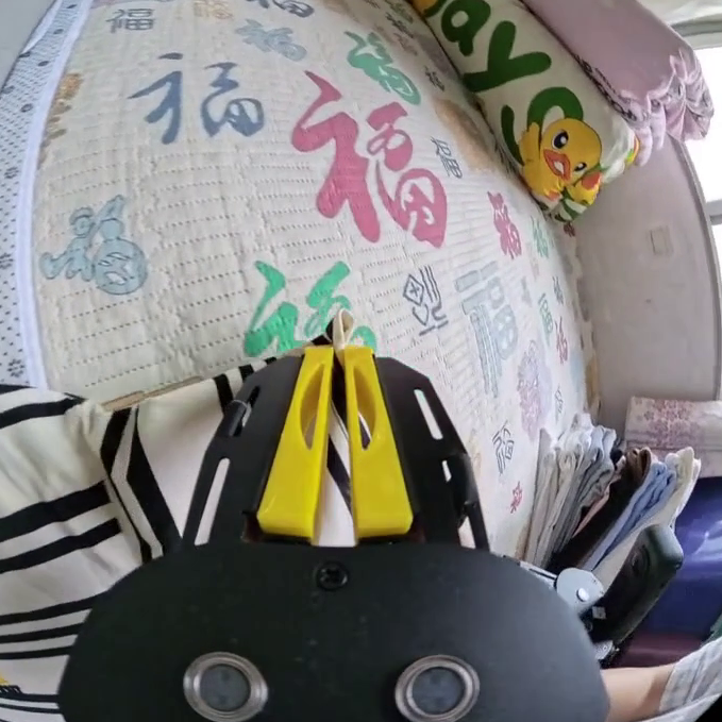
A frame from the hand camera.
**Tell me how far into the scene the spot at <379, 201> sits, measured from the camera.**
The camera is 243 millimetres from the spot at <379, 201>.

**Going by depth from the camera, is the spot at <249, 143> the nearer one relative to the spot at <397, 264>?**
Yes.

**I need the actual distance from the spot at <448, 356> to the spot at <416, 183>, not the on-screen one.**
185 millimetres

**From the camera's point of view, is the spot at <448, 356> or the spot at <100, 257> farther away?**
The spot at <448, 356>, it's more distant.

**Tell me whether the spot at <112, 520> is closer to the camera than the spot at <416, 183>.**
Yes.

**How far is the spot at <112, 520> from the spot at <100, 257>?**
Approximately 143 millimetres.

